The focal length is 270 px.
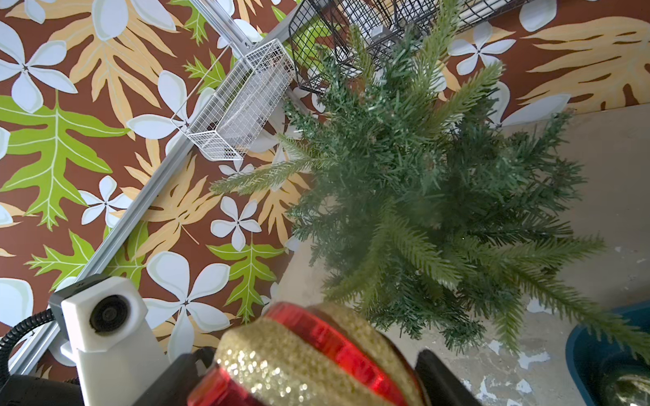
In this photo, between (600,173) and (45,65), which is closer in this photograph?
(600,173)

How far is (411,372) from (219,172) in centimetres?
71.5

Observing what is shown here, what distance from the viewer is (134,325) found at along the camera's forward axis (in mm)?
156

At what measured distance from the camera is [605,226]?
39.3cm

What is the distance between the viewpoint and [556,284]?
0.228 m

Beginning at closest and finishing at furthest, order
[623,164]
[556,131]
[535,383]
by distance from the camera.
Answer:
1. [556,131]
2. [535,383]
3. [623,164]

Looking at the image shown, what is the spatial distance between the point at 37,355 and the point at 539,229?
2.618ft

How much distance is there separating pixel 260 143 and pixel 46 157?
46.8cm

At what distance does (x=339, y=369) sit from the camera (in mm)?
67

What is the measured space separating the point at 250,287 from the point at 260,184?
1.890ft

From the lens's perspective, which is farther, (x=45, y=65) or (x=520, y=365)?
(x=45, y=65)

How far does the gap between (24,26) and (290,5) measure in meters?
0.497

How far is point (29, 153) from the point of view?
0.464m

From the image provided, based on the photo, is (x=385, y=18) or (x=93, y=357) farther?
(x=385, y=18)

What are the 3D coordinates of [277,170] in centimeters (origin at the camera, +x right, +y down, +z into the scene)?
(-5.1, -3.2, 28.5)

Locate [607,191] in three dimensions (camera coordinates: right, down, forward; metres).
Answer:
(0.388, -0.014, 0.416)

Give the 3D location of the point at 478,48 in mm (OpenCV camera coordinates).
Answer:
(263, -249, 511)

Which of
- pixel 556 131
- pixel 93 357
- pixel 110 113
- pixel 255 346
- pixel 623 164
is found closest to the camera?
pixel 255 346

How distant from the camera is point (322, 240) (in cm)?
26.9

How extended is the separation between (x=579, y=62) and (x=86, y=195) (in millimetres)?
899

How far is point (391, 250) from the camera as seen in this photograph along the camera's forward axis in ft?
0.745

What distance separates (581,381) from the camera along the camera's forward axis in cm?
28.1

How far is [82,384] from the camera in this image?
0.465ft
